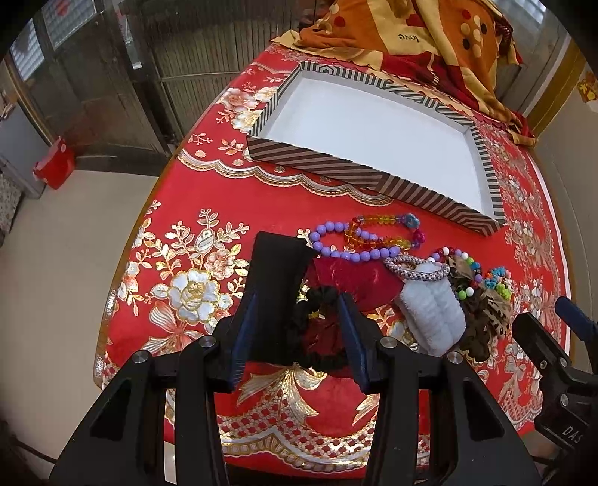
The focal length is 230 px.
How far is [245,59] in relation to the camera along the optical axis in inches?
25.61

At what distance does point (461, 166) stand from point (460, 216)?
12.2cm

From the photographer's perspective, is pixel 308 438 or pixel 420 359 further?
pixel 308 438

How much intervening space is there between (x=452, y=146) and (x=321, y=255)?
30.0cm

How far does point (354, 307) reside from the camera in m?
0.105

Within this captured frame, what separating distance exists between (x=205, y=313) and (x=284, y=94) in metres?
0.301

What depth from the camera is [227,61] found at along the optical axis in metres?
0.664

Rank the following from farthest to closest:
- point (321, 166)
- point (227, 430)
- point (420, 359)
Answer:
point (321, 166), point (227, 430), point (420, 359)

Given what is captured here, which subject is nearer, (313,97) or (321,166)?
(321,166)

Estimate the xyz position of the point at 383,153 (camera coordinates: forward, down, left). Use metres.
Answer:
(0.266, -0.117, -0.112)

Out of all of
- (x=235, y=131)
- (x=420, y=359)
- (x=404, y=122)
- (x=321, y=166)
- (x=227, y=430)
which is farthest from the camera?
(x=404, y=122)

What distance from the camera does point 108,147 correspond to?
112.9cm

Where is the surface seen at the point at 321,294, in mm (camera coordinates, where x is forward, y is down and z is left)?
(171, 38, -19)

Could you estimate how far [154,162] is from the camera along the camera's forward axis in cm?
123.0

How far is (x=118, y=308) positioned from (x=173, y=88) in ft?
3.578

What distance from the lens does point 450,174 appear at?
26.3 centimetres

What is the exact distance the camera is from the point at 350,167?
216 millimetres

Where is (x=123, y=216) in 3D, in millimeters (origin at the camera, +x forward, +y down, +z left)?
(1101, -170, 1043)

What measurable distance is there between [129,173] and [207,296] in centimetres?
156.1

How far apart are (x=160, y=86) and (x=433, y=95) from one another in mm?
1123

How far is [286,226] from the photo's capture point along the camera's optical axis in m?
0.222

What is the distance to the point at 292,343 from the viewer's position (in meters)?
0.159

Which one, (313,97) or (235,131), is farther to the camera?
(313,97)
